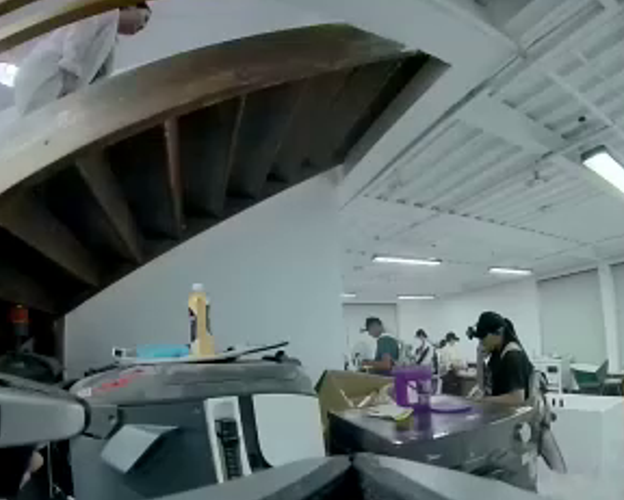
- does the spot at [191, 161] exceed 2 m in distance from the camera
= No.
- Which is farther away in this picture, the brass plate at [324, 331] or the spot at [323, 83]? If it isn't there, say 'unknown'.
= unknown
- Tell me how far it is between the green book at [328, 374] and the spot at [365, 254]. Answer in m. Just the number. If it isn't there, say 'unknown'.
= unknown
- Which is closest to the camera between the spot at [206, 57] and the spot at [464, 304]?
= spot at [206, 57]
